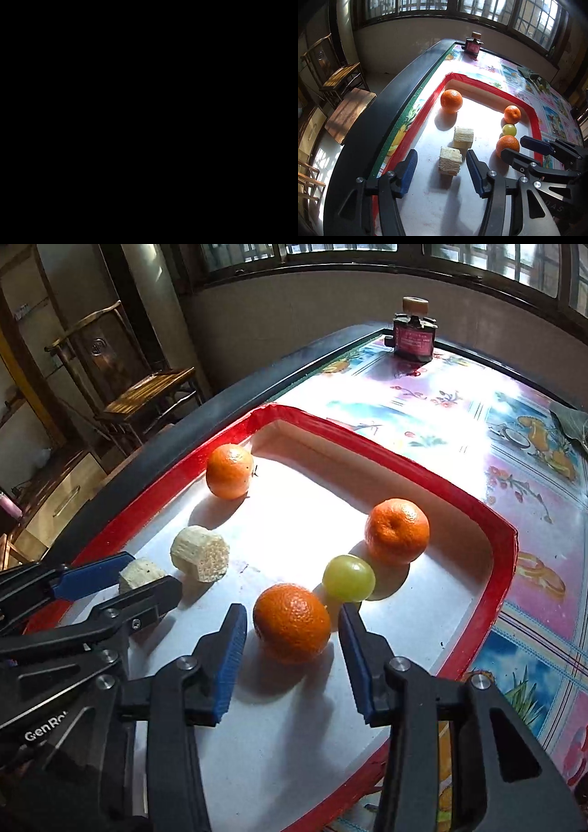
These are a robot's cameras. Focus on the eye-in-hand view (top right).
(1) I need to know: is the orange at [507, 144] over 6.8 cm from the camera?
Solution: Yep.
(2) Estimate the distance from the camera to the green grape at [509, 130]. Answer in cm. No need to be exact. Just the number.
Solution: 15
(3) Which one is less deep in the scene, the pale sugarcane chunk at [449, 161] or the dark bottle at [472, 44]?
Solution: pale sugarcane chunk
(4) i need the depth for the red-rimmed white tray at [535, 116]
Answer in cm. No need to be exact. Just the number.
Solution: 17
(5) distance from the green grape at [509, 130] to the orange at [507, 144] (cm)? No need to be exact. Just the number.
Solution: 4
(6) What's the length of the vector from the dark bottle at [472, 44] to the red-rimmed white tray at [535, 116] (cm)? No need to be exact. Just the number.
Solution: 32
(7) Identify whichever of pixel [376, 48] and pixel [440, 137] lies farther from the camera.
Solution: pixel [376, 48]
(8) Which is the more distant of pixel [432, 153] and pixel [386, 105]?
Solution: pixel [386, 105]
